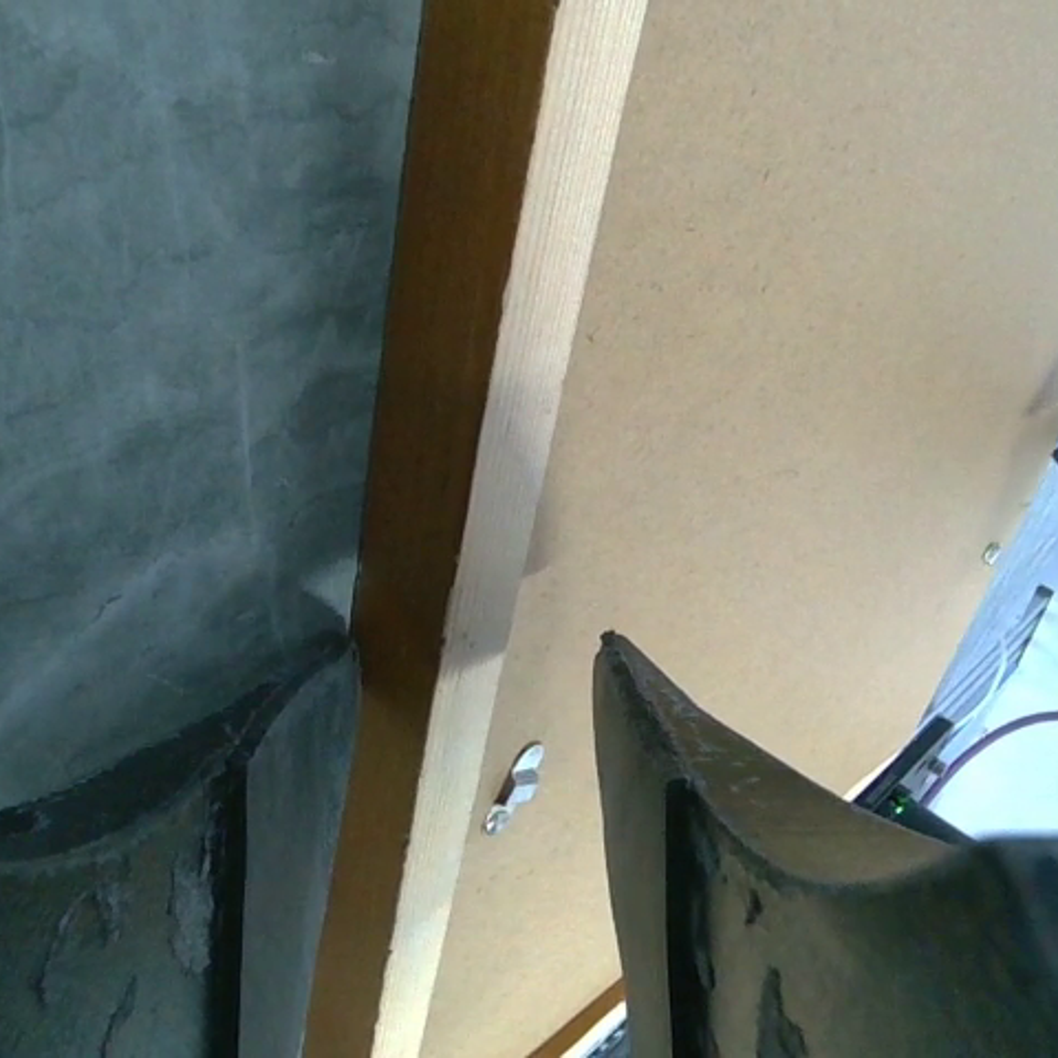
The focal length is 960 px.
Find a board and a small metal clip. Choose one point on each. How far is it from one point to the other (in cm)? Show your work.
Board: pixel (810, 329), depth ~ 19.3 cm
Small metal clip: pixel (516, 785), depth ~ 19.4 cm
Gap in the image plane ~ 11.0 cm
Depth gap = 19.4 - 19.3 = 0.1 cm
Straight-line distance = sqrt(gap in the image plane**2 + depth gap**2) = sqrt(11.0**2 + 0.1**2) = 11.0 cm
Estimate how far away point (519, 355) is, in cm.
12.2
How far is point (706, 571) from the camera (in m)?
0.210
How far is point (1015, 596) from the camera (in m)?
0.622
